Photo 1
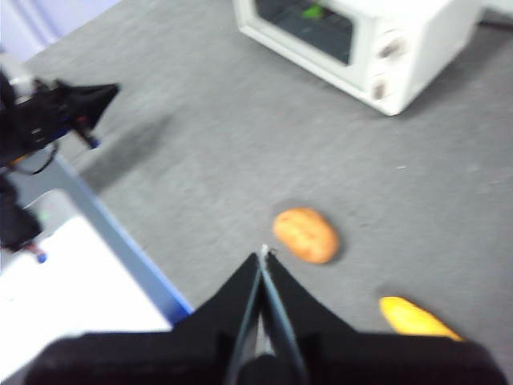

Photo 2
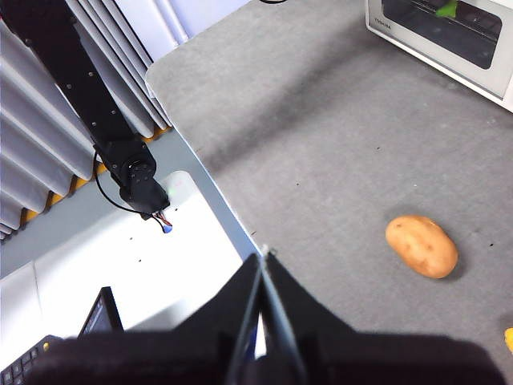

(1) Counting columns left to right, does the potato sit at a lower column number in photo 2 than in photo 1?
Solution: no
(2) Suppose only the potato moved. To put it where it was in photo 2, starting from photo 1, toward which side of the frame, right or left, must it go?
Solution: right
